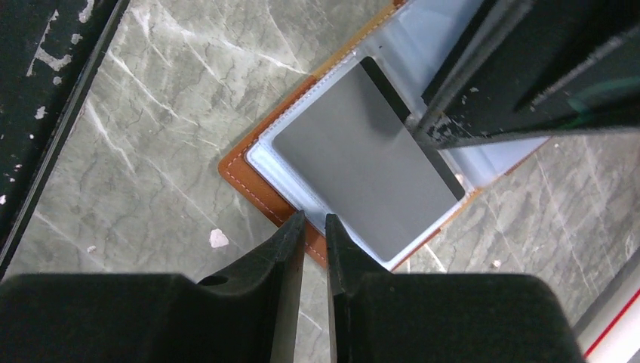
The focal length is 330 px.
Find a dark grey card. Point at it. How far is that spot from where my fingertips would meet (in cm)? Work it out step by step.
Where the fingertips would meet: pixel (313, 221), depth ≈ 14.9 cm
Dark grey card: pixel (347, 147), depth ≈ 14.9 cm
Ahead = object depth − fingertip depth = 14.9 − 14.9 = 0.0 cm
Right of the fingertips ≈ 1.6 cm
Down from the fingertips ≈ -3.4 cm
Distance = √(ahead² + right² + down²) = √(0.0² + 1.6² + (-3.4)²) = 3.8 cm
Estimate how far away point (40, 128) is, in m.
0.127
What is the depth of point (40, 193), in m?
0.134
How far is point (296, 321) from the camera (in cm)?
11.9
